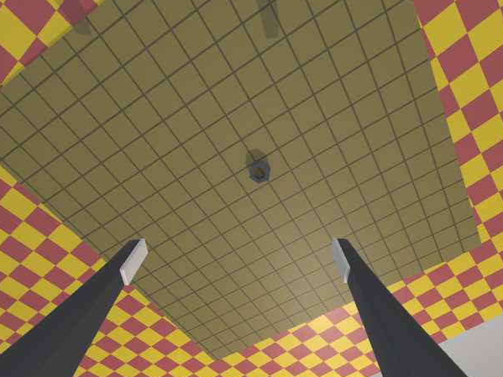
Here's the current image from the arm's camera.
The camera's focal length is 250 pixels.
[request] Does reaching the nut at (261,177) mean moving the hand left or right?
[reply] right
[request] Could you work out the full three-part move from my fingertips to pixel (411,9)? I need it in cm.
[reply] right 11.5 / up 12.2 / forward 9.4
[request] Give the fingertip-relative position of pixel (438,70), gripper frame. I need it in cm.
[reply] right 14.5 / up 8.5 / forward 9.4
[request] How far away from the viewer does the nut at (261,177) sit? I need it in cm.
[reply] 20.8
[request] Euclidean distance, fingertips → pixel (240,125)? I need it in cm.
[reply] 10.1
